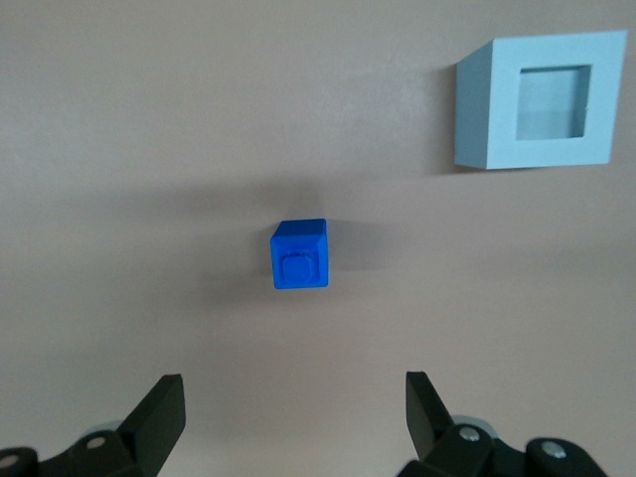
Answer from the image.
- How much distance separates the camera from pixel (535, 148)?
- Approximately 11.0 in.
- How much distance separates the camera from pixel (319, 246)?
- Approximately 12.2 in.
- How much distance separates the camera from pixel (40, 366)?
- Approximately 16.5 in.
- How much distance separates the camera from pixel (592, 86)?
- Approximately 10.6 in.
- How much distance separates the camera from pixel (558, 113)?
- Approximately 11.1 in.
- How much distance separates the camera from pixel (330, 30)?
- Approximately 13.1 in.
